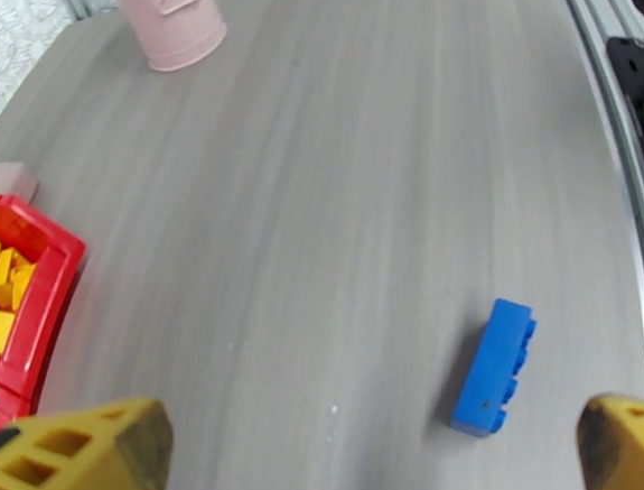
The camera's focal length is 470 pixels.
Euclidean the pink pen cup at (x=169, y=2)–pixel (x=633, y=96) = 40.5 centimetres
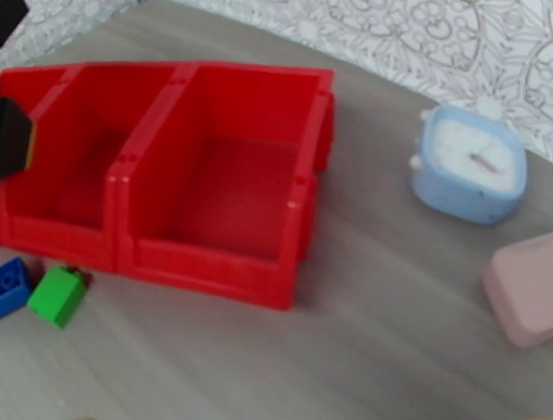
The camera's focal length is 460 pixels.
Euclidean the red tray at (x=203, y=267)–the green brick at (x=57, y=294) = 11.9 centimetres
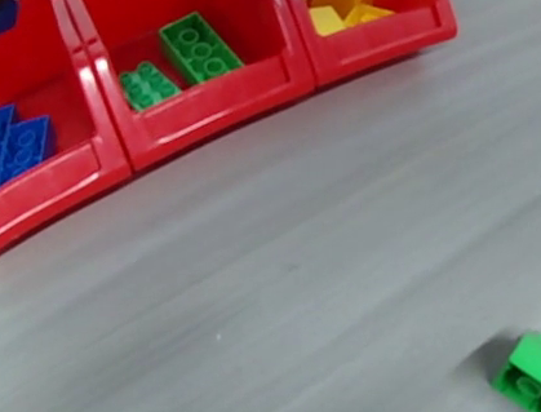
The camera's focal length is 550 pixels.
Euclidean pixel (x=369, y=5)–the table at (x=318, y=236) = 22.0 centimetres
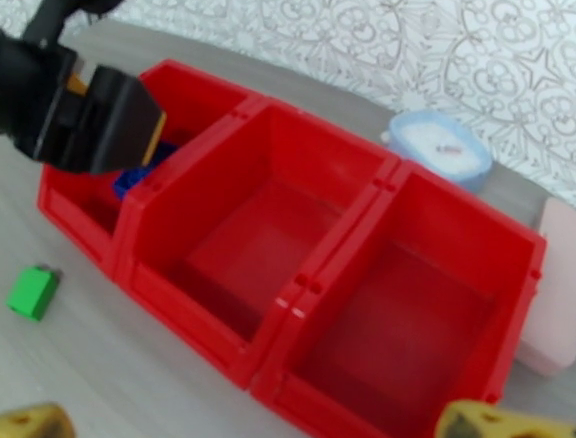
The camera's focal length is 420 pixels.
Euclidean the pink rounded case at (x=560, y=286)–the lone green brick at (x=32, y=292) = 41.9 centimetres
